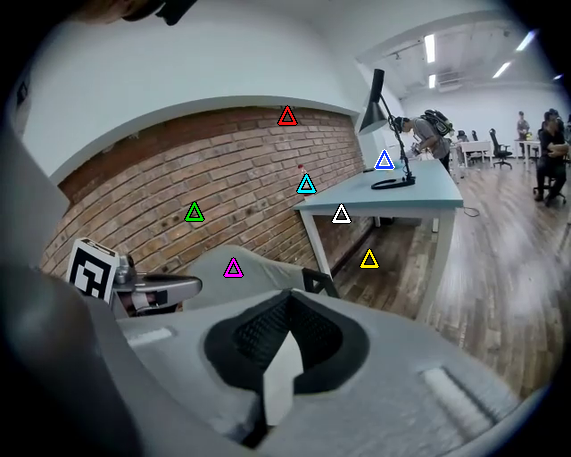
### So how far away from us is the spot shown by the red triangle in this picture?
around 79.3 cm

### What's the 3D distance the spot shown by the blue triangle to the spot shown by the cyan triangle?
around 128.7 cm

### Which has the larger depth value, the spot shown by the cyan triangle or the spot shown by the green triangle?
the spot shown by the cyan triangle

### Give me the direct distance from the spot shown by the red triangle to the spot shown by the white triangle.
around 78.4 cm

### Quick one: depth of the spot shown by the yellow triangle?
around 116.2 cm

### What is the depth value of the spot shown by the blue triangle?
around 130.6 cm

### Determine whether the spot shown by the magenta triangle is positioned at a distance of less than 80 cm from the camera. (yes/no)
yes

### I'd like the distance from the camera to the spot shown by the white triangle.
around 60.6 cm

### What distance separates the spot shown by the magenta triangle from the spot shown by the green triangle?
around 32.7 cm

